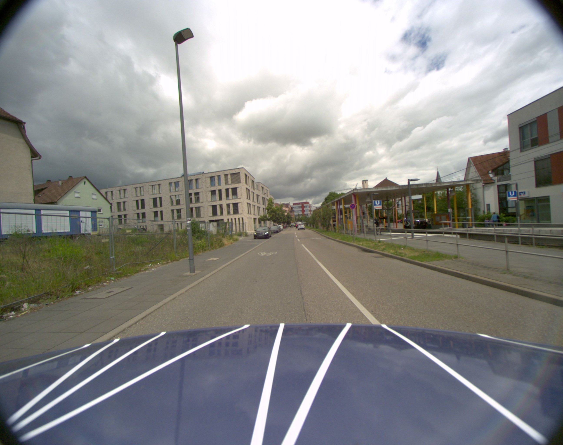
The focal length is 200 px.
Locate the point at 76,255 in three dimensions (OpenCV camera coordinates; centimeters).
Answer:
(-695, 105, 667)

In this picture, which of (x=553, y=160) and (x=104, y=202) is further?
(x=104, y=202)

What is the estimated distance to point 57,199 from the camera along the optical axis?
31091mm

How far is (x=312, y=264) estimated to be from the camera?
8620mm

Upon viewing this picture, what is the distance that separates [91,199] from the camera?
115ft

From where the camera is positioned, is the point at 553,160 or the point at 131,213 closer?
the point at 553,160

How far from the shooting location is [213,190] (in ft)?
148

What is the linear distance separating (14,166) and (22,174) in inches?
25.1

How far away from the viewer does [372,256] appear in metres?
9.88

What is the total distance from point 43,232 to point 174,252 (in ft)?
43.4

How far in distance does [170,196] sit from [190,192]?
5.84m

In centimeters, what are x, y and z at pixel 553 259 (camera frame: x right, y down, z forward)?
(882, 112, 643)

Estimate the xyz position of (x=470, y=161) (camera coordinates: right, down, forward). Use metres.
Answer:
(38.00, -12.82, 40.00)

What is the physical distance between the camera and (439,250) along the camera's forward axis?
9.06 meters

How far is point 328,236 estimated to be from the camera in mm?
22144

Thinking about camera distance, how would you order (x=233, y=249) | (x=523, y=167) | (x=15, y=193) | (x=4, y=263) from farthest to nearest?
(x=523, y=167) > (x=15, y=193) > (x=233, y=249) > (x=4, y=263)

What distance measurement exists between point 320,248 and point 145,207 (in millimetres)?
52329

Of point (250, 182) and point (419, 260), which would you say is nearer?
point (419, 260)

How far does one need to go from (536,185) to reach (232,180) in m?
44.4

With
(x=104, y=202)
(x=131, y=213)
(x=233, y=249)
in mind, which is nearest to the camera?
(x=233, y=249)

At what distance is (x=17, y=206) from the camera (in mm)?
13667

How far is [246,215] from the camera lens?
43419 millimetres

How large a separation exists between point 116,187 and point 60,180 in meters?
19.0
